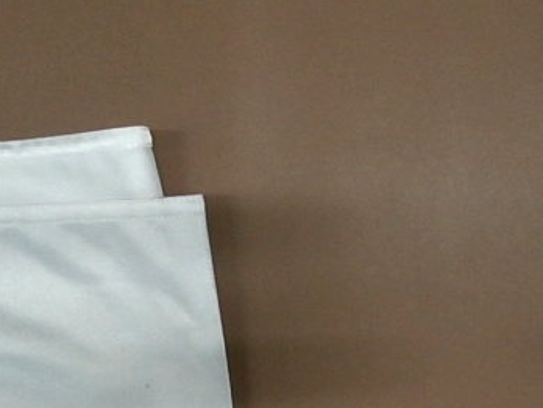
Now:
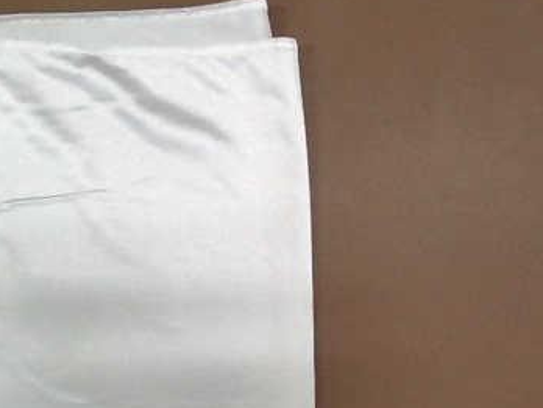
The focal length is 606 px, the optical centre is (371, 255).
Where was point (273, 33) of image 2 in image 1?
[163, 180]
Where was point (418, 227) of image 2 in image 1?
out of view
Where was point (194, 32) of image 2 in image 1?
[27, 181]
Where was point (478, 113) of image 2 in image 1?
[506, 299]
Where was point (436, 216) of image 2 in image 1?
out of view
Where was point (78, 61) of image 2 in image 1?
out of view
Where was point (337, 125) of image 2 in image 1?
[276, 328]
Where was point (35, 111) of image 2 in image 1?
out of view
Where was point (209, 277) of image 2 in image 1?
out of view
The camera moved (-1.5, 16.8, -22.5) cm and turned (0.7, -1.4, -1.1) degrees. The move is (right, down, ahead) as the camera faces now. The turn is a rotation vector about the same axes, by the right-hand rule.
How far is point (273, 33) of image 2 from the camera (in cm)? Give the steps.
Same point in image 1: (163, 180)
Lens distortion: small
With the camera's turn undone = (163, 180) rotated by (-0.7, 1.4, 1.1) degrees = (181, 184)
Parallax in y = 184 - 33 = 151 px
Pixels from centre = 184 - 255 = -71 px
Depth = (focal length · move down - pixels from centre · move ahead) / parallax = (606 · 16.8 - (-71) · (-22.5)) / 151 = (10180.8 - 1597.5) / 151 = 8583.3 / 151 = 56.8 cm
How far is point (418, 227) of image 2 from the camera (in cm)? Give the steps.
Same point in image 1: out of view, so can't triangulate
Depth ≈ 58.1 cm
